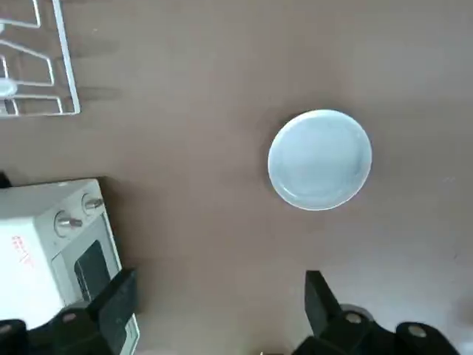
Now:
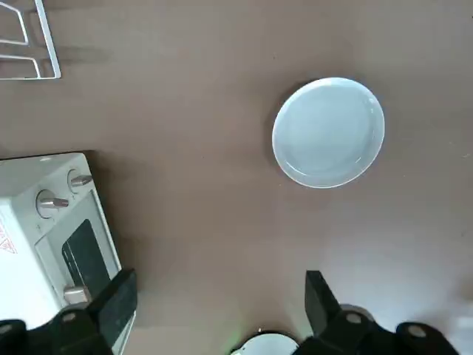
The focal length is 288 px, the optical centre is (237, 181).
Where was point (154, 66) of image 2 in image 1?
[161, 102]
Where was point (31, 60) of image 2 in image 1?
[55, 99]
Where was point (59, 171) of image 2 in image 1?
[75, 194]
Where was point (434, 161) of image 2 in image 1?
[422, 184]
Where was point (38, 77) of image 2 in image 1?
[61, 112]
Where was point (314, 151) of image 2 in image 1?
[307, 176]
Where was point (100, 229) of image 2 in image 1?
[108, 249]
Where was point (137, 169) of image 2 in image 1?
[145, 194]
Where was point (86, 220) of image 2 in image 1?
[97, 241]
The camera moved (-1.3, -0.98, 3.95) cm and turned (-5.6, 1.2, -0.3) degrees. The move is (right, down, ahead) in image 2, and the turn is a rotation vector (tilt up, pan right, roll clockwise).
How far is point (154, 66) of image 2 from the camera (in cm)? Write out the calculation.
In image 1: (161, 102)
Lens distortion: small
Corrected for the turn = (161, 102) rotated by (5.6, -1.2, 0.3) degrees = (152, 70)
Parallax in y = 70 - 66 = 4 px, too small to triangulate
Estimated depth: about 44.5 cm
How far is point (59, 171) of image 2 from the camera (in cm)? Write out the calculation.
In image 1: (75, 194)
Lens distortion: small
Corrected for the turn = (75, 194) rotated by (5.6, -1.2, 0.3) degrees = (67, 165)
Parallax in x = 67 - 59 = 8 px, too small to triangulate
Estimated depth: about 40.0 cm
